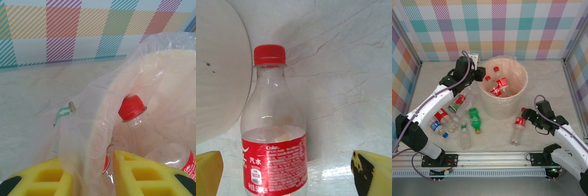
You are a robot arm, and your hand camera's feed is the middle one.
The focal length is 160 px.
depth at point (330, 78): 16cm
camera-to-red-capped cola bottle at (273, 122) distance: 13cm
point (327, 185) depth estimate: 17cm
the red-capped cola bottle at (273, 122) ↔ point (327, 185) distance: 10cm
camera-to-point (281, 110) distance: 13cm
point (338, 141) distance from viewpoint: 16cm
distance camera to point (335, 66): 16cm
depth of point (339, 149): 16cm
